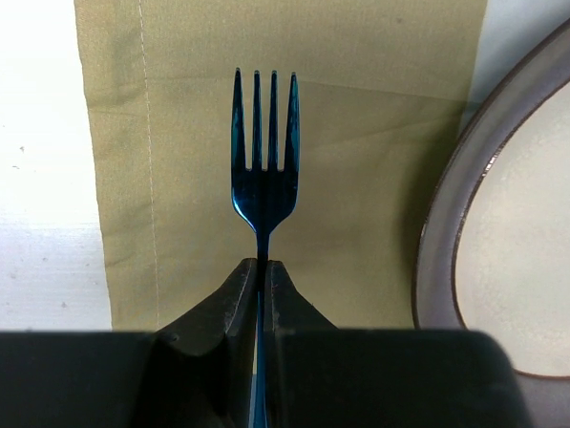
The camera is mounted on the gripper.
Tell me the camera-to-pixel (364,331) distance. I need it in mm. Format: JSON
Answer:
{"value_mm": 34}
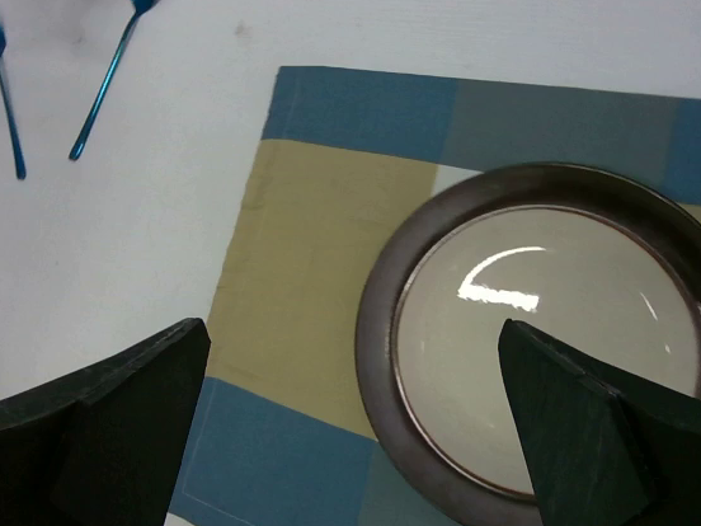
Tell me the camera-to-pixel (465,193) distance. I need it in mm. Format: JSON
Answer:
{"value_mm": 318}
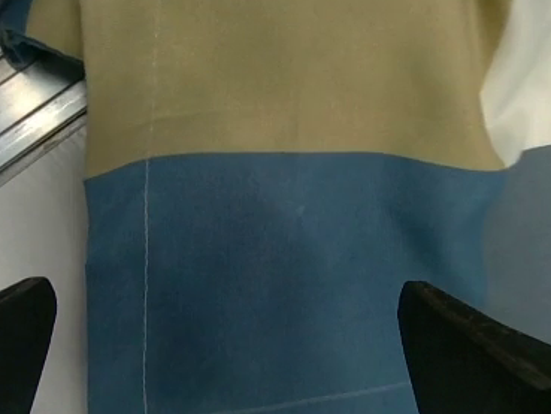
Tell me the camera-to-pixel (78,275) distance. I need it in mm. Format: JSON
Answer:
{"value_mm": 197}
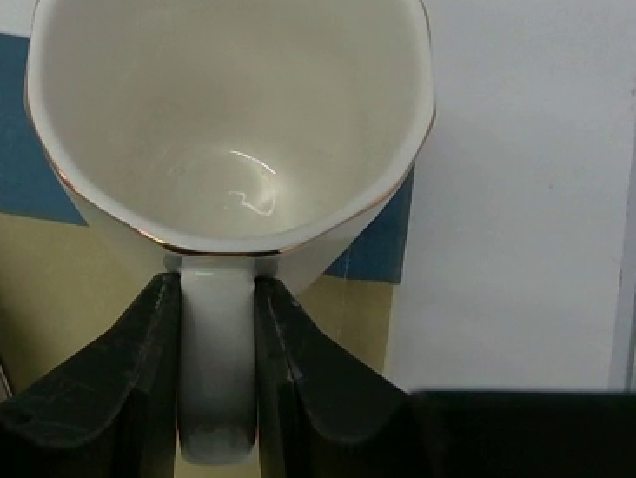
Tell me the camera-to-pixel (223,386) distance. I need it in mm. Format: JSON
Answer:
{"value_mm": 125}
